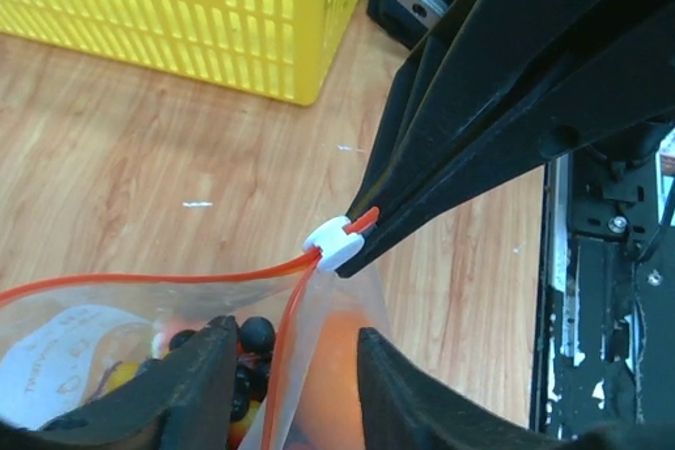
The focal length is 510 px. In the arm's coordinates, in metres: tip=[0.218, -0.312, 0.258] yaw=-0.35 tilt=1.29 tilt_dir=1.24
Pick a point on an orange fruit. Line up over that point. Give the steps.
Orange fruit: at (328, 417)
Where the gripper would land: (294, 332)
Error right in the image ≈ 0.007 m
Error up in the image ≈ -0.008 m
Image right, in the arm's axes = (cos(yaw), sin(yaw)) = (cos(-0.35), sin(-0.35)) = (0.939, -0.343)
Image up, in the arm's axes = (-sin(yaw), cos(yaw)) = (0.343, 0.939)
Move = error right · image right + error up · image up = 0.007 · (0.939, -0.343) + (-0.008) · (0.343, 0.939) = (0.004, -0.010) m
New position = tip + move = (0.218, -0.312) + (0.004, -0.010) = (0.222, -0.322) m
Distance to move = √(0.004² + (-0.010)²) = 0.011 m
Lined up to begin with (within 0.02 m)? 0.011 < 0.02, so yes
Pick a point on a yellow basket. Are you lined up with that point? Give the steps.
Yellow basket: at (253, 21)
Where the gripper would land: (294, 332)
Error right in the image ≈ -0.049 m
Error up in the image ≈ 0.286 m
Image right, in the arm's axes = (cos(yaw), sin(yaw)) = (cos(-0.35), sin(-0.35)) = (0.939, -0.343)
Image up, in the arm's axes = (-sin(yaw), cos(yaw)) = (0.343, 0.939)
Move = error right · image right + error up · image up = -0.049 · (0.939, -0.343) + 0.286 · (0.343, 0.939) = (0.052, 0.285) m
New position = tip + move = (0.218, -0.312) + (0.052, 0.285) = (0.270, -0.027) m
Distance to move = √(0.052² + 0.285²) = 0.290 m
Lined up (within 0.02 m)? 0.290 ≥ 0.02, so no
